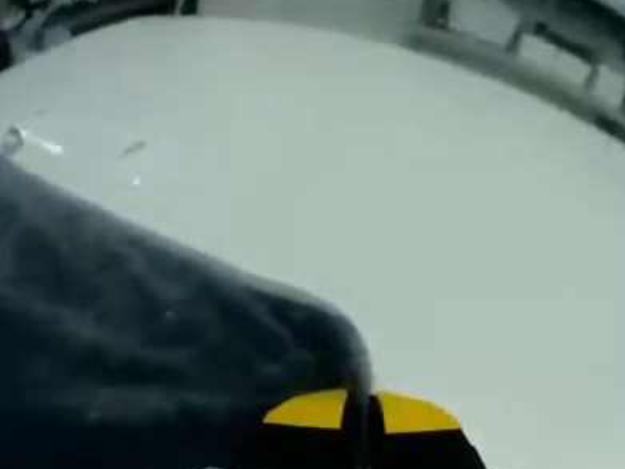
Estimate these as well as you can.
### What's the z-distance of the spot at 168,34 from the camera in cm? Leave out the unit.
54.0

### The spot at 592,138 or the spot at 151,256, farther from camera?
spot at 592,138

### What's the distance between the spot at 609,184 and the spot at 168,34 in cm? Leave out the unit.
77.7

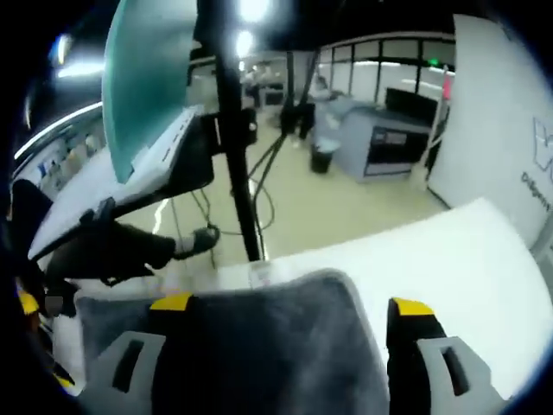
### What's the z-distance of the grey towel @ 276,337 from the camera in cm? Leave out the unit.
13.8

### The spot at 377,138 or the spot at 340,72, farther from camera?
spot at 340,72

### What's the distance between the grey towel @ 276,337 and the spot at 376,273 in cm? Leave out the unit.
13.3

